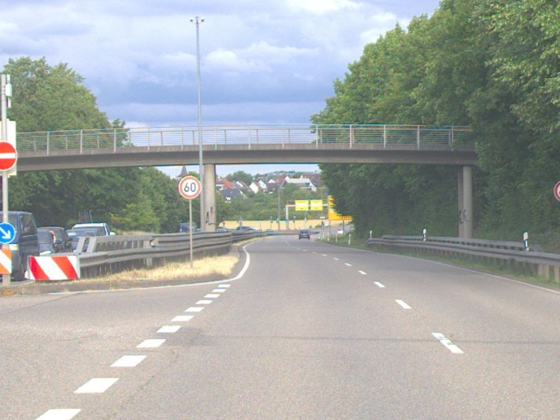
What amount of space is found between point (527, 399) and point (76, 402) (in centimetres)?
381

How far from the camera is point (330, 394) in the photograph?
57.1 feet

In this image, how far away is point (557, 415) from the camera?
51.9 ft

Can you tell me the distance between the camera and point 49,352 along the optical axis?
22.9 m

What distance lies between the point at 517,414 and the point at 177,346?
8.64 metres

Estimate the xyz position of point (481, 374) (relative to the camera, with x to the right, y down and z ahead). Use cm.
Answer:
(201, 162, 1984)

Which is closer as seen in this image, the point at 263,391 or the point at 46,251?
the point at 263,391

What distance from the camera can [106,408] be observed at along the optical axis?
15981mm

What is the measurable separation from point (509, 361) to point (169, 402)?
5.90m

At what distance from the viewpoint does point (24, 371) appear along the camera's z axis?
2006 cm

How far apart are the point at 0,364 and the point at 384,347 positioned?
4.90 meters

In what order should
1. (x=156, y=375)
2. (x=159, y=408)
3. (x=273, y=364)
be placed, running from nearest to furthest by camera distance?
(x=159, y=408), (x=156, y=375), (x=273, y=364)

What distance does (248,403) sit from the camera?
16573 mm

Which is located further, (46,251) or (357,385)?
(46,251)

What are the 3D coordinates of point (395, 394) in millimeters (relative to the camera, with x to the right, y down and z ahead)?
(1013, 1598, 17466)

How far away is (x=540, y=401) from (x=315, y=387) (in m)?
2.19

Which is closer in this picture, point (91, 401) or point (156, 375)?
point (91, 401)

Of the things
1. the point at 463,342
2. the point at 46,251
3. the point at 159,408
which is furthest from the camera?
the point at 46,251

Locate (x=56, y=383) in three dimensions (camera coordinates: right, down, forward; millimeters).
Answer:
(-2081, 1603, 18643)

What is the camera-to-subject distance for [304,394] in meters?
17.3

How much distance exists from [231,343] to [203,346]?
1.38 feet

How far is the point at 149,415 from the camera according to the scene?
15.5 meters

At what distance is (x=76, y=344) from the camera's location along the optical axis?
78.9ft
